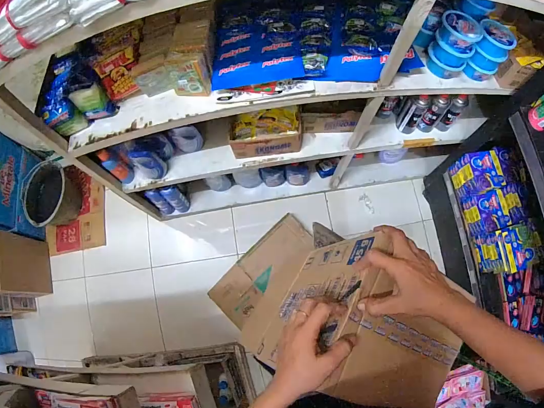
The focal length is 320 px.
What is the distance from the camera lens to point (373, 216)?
4.316 feet

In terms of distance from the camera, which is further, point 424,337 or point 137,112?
point 137,112

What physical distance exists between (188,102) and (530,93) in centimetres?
109.8

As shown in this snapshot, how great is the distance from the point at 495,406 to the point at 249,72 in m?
1.492

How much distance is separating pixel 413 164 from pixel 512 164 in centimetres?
48.3

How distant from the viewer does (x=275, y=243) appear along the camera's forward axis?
1.282 meters

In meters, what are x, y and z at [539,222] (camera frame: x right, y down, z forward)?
(0.925, 0.060, 0.811)

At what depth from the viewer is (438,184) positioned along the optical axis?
1241mm

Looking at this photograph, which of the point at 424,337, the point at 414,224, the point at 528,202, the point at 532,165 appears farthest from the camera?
the point at 414,224

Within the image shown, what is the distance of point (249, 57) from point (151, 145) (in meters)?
0.422

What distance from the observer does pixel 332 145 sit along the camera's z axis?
959mm

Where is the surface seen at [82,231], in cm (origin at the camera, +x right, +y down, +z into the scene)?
(-100.0, 13.0, 141.9)

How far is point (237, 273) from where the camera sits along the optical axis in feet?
4.152

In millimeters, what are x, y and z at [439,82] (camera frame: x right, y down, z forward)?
(383, -297, 635)

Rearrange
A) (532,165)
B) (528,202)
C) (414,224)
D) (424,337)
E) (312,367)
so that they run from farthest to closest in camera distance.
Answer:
(414,224), (528,202), (532,165), (424,337), (312,367)

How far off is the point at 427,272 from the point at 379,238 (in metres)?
0.085

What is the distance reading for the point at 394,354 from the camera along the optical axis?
379 millimetres

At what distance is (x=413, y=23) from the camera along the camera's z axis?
447mm

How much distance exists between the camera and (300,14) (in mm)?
641

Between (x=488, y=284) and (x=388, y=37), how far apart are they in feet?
3.028

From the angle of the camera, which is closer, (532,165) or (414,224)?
(532,165)

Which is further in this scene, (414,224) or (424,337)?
(414,224)

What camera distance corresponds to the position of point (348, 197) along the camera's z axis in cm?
135.6
